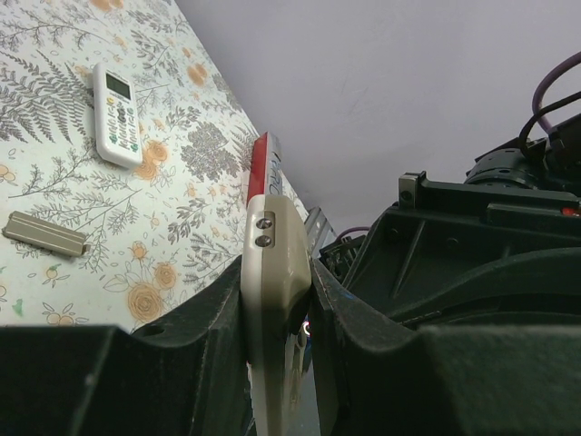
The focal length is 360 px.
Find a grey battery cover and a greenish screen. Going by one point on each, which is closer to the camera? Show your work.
Grey battery cover: pixel (45, 234), depth: about 28.4 cm
Greenish screen: pixel (118, 86), depth: about 41.4 cm
Depths: 28.4 < 41.4
Answer: grey battery cover
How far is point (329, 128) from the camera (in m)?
0.762
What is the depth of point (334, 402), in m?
0.068
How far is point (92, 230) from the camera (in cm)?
32.8
